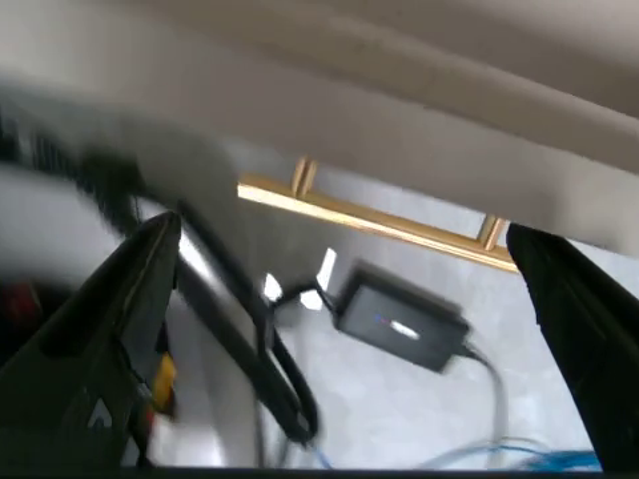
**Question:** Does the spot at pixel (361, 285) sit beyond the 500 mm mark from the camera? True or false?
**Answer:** true

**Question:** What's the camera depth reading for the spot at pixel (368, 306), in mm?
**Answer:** 687

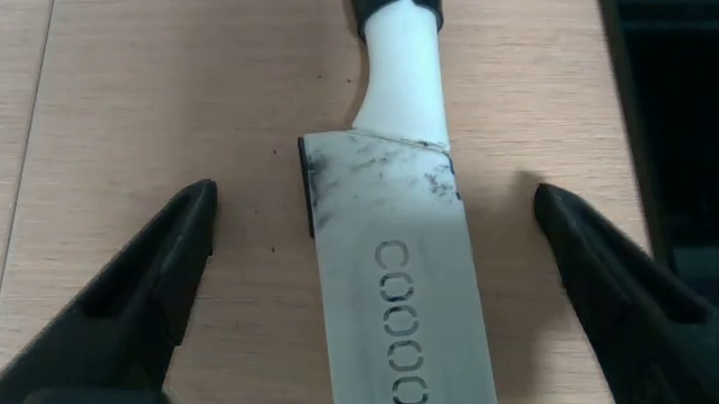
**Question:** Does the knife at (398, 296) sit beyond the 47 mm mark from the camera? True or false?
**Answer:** true

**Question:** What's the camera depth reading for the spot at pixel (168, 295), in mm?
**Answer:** 87

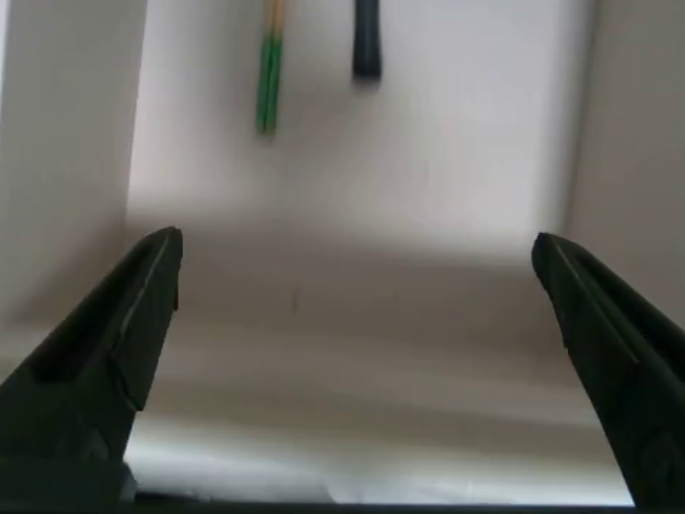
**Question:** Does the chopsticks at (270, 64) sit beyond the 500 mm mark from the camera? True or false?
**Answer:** false

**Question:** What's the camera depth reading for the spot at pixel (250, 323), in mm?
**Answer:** 347

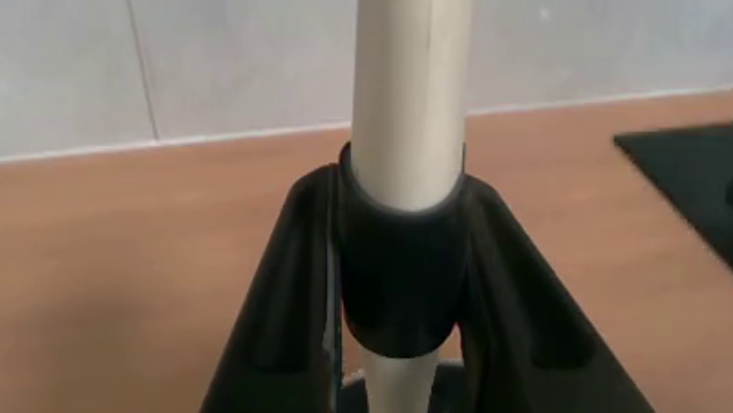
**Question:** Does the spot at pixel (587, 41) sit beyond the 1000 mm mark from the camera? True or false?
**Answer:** false

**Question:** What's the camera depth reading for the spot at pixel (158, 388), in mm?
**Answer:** 414

